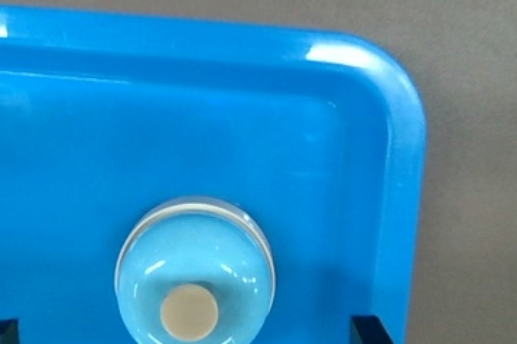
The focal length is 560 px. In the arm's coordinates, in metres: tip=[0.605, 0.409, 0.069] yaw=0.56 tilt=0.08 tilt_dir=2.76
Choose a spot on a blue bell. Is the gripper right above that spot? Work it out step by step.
Blue bell: at (195, 302)
Where the gripper would land: (193, 292)
Offset right in the picture ≈ 0.001 m
Offset up in the picture ≈ -0.003 m
Picture right, in the arm's axes = (cos(yaw), sin(yaw)) = (cos(0.56), sin(0.56)) = (0.847, 0.531)
Picture up, in the arm's axes = (-sin(yaw), cos(yaw)) = (-0.531, 0.847)
Move = offset right × picture right + offset up × picture up = 0.001 × (0.847, 0.531) + (-0.003) × (-0.531, 0.847) = (0.002, -0.002) m
Target = tip + move = (0.605, 0.409) + (0.002, -0.002) = (0.607, 0.407) m
Length of the move = √(0.002² + (-0.002)²) = 0.003 m
Lined up (within 0.02 m)? 0.003 < 0.02, so yes
